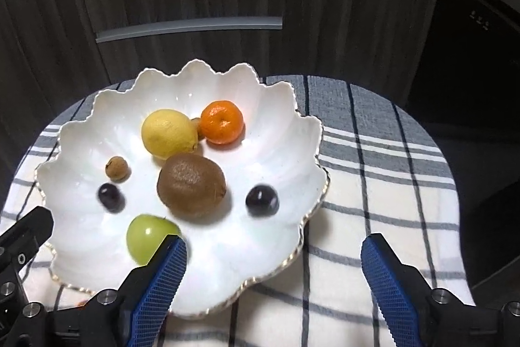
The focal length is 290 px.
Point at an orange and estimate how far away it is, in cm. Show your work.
Position in the image: (220, 124)
Endpoints: (199, 122), (243, 122)
Span in pixels = 243 − 199 = 44 px
Actual span ≈ 4.7 cm
Depth = focal length × actual span / span in pixels = 290 × 4.7 / 44 = 31.0 cm
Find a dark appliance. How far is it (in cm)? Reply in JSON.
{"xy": [511, 109], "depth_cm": 36.8}
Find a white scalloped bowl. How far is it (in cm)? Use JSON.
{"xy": [236, 251], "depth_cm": 24.2}
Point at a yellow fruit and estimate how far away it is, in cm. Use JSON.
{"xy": [169, 132], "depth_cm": 27.4}
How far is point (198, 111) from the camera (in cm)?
33.8
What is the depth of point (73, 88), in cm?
88.0
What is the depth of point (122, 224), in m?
0.259
